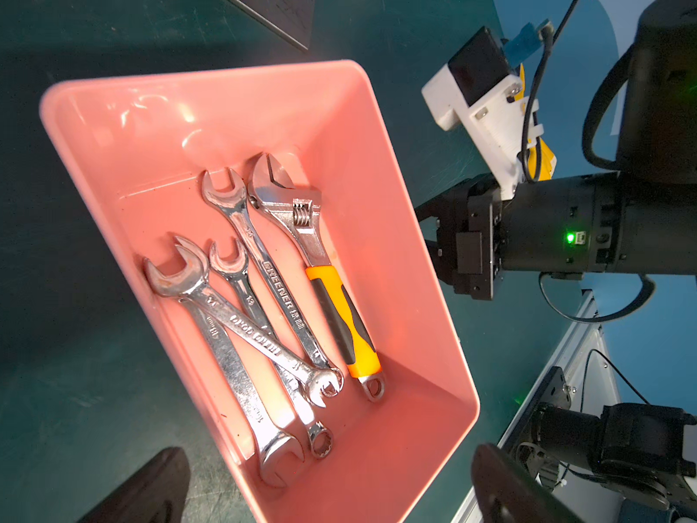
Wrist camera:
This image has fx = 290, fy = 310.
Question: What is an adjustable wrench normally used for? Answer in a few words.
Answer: Turning nuts and bolts

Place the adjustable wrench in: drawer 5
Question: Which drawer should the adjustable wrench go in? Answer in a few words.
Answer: Drawer 5

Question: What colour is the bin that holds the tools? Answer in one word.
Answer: Pink

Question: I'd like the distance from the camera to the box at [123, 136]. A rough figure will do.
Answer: Around 5 in.

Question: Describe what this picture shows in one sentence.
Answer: A pink plastic bin holding several metal wrenches, one with a yellow and black handle, sits on a dark green surface beside black robot arms.

